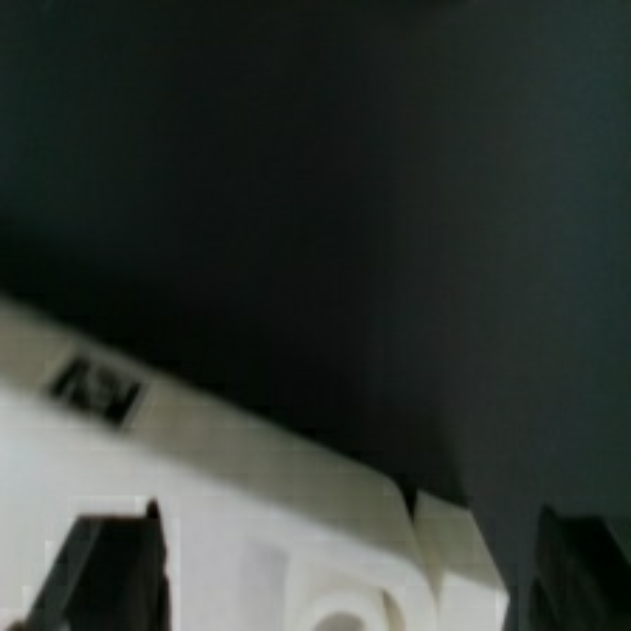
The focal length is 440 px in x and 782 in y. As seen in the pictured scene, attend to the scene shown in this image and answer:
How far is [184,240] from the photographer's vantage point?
0.469ft

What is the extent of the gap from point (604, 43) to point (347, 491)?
116 mm

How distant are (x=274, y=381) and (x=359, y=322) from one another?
0.101 feet

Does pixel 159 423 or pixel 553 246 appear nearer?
pixel 159 423

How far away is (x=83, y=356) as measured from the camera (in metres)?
0.138

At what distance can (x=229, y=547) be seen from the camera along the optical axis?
0.515ft

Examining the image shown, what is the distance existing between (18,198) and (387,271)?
117 mm

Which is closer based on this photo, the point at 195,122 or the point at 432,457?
the point at 195,122

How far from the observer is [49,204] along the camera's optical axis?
139mm

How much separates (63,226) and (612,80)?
0.586ft

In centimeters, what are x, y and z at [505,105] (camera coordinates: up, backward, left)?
(3.7, -14.5, -6.0)

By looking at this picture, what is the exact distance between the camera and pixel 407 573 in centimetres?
13.1

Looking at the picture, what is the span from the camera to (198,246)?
0.471 ft

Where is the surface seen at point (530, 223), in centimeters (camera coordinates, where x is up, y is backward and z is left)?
(1.6, -15.0, -7.1)

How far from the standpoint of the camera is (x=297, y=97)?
0.140m

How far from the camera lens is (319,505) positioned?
13.4cm

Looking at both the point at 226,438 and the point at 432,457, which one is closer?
the point at 226,438

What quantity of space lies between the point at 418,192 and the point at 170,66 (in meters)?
0.081

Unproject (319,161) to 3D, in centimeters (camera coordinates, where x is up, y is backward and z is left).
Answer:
(2.7, -14.3, 0.0)

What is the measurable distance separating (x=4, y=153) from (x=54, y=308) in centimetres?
3.0

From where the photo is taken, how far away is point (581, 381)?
0.522 ft
